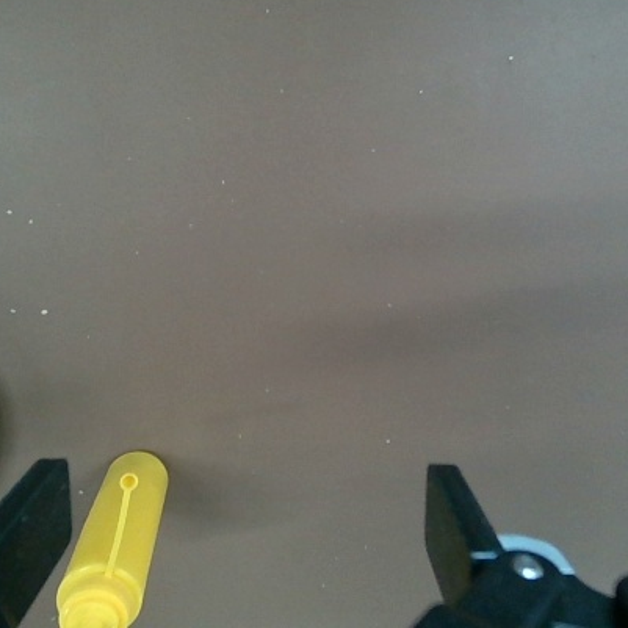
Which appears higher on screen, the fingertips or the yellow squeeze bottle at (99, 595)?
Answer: The fingertips.
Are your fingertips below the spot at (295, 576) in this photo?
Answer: Nope.
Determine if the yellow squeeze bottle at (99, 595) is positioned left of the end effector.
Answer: Yep.
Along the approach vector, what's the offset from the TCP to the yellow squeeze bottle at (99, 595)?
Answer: 15.1 centimeters.
